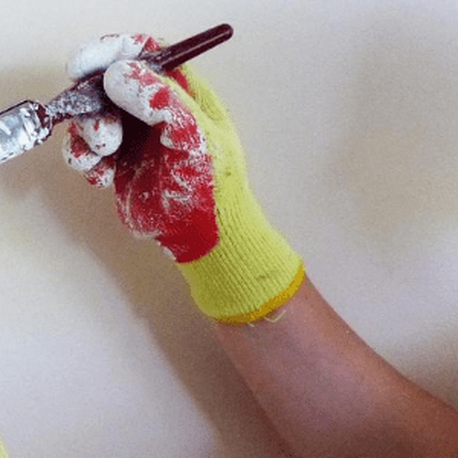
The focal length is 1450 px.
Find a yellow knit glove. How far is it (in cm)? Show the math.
Position in the image: (180, 179)
Edges: (92, 45), (269, 310)
Apparent size = sqrt((269 - 92)^2 + (310 - 45)^2) = 319 px
Physical size: about 19.4 cm
Depth = focal length * physical size / apparent size = 1450 * 19.4 / 319 = 88.2 cm
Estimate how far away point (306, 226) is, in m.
0.996
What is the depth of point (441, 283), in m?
1.002
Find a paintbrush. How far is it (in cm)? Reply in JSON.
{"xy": [20, 129], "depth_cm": 82.3}
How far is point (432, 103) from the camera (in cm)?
98.6
